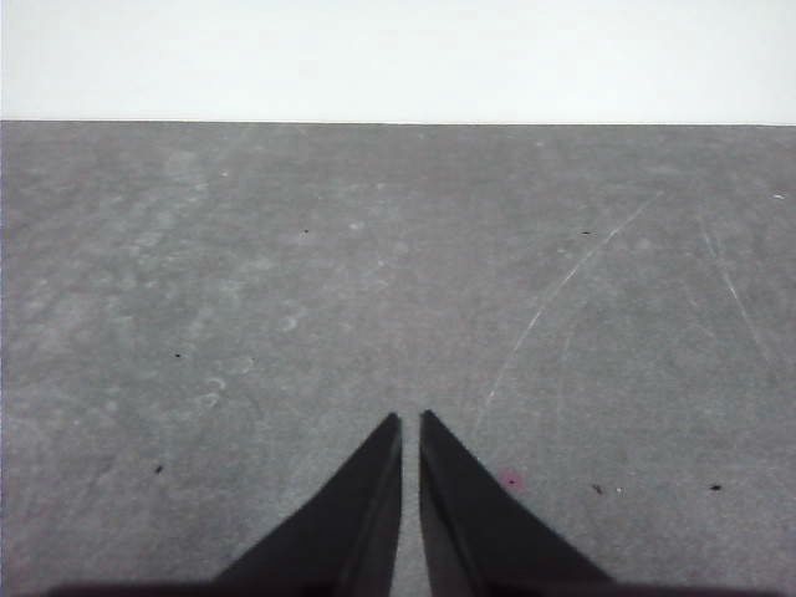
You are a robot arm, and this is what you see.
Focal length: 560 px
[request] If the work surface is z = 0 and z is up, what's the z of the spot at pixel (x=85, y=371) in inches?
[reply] Approx. 0.0 in.
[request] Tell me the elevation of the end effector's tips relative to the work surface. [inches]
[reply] Approx. 4.6 in.
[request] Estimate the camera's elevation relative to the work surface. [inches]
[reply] Approx. 8.3 in.
